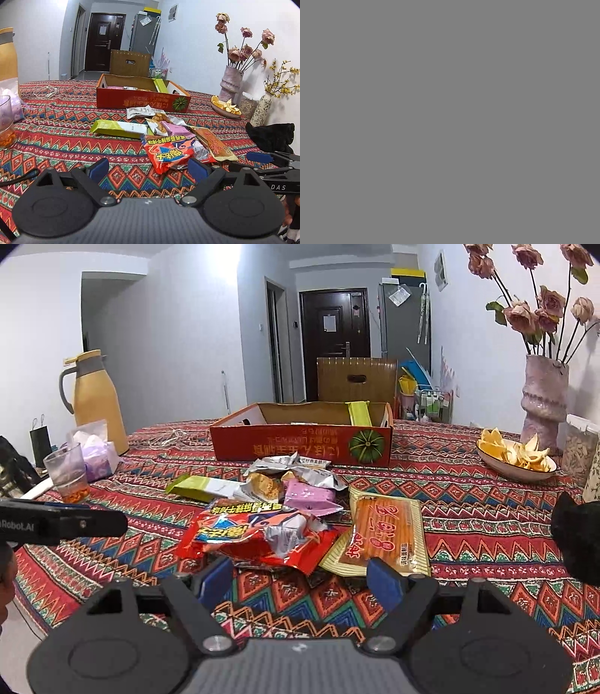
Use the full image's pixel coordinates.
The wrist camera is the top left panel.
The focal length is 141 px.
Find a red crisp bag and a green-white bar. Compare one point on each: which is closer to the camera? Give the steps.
Red crisp bag: pixel (167, 155), depth ≈ 26.0 cm
Green-white bar: pixel (120, 128), depth ≈ 32.3 cm
Compare the depths: 26.0 < 32.3
Closer to the camera: red crisp bag
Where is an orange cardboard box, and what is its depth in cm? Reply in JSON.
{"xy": [142, 102], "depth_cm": 46.0}
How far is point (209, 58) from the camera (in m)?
1.136
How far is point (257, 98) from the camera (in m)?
0.616
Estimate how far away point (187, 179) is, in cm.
24.9
